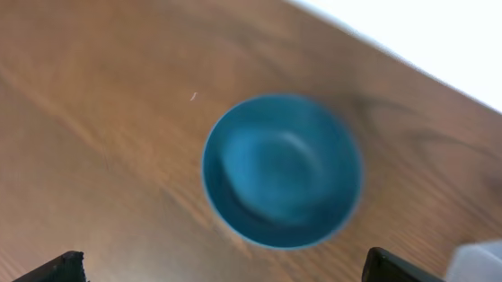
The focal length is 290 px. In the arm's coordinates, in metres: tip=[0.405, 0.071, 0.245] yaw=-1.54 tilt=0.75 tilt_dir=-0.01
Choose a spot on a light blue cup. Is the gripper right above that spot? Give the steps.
Light blue cup: at (283, 161)
Where the gripper would land: (210, 253)
Offset right in the picture ≈ 0.091 m
Offset up in the picture ≈ 0.112 m
Picture right, in the arm's axes = (cos(yaw), sin(yaw)) = (cos(-1.54), sin(-1.54)) = (0.031, -1.000)
Picture up, in the arm's axes = (-sin(yaw), cos(yaw)) = (1.000, 0.031)
Move = offset right × picture right + offset up × picture up = 0.091 × (0.031, -1.000) + 0.112 × (1.000, 0.031) = (0.115, -0.088) m
New position = tip + move = (0.405, 0.071) + (0.115, -0.088) = (0.520, -0.017) m
Distance to move = √(0.115² + (-0.088)²) = 0.145 m
Lined up (within 0.02 m)? 0.145 ≥ 0.02, so no
